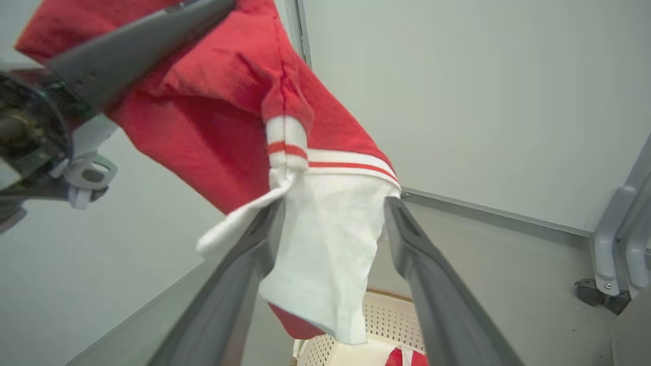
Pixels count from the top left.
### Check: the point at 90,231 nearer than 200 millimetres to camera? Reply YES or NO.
NO

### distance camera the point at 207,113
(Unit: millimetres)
133

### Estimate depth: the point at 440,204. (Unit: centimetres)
94.9

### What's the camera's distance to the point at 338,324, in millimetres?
130

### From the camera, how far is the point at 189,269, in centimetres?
71.7

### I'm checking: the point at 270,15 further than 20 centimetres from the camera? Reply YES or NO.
NO

